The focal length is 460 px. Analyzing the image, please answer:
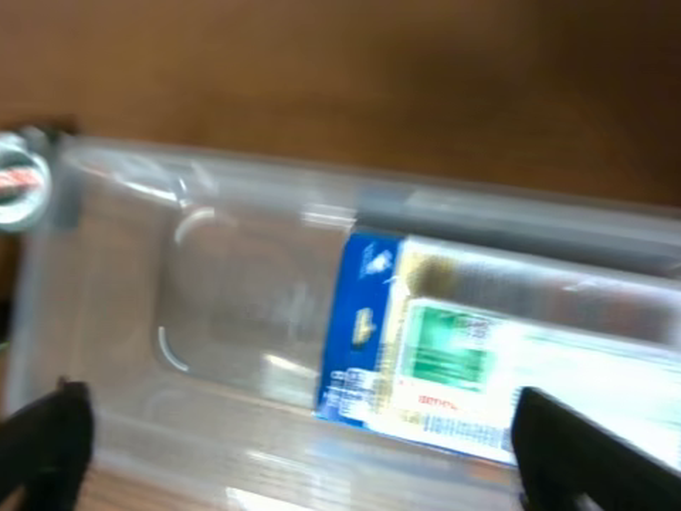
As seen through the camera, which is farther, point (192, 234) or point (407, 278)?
point (192, 234)

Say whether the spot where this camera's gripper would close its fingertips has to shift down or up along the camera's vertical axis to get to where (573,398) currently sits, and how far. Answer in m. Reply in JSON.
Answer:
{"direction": "down", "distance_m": 0.030}

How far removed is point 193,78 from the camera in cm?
28.4

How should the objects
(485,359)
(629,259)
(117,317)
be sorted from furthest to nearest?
1. (117,317)
2. (629,259)
3. (485,359)

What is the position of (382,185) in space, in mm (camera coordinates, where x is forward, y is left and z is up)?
(269, -24, 41)

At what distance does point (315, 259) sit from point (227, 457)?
132 millimetres

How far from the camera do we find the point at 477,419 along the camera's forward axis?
227mm

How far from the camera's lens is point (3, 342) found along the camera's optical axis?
281 millimetres

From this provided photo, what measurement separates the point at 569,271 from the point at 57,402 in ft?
0.808

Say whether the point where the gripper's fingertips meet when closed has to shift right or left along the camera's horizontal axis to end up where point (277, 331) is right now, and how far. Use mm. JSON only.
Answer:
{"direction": "left", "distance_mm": 30}

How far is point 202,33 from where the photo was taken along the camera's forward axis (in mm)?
284

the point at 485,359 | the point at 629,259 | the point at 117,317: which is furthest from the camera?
the point at 117,317

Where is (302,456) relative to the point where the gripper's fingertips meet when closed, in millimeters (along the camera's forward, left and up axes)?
(175, 14, -84)

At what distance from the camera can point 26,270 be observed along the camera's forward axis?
0.960 feet

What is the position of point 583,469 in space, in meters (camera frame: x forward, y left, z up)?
(0.074, -0.037, -0.033)

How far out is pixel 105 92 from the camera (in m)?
0.290

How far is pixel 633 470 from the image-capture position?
6.5 centimetres

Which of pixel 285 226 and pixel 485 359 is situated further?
pixel 285 226

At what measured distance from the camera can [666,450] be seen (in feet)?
0.678

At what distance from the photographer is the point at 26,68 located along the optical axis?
0.976 ft

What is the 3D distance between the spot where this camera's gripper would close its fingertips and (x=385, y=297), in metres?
0.147

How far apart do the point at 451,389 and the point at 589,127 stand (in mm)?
160

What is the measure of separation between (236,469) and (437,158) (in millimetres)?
219

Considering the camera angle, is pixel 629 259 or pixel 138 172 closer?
pixel 629 259

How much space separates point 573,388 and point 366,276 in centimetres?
10.7

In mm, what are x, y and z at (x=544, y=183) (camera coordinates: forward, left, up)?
(261, -110, 39)

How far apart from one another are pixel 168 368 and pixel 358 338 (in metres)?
0.128
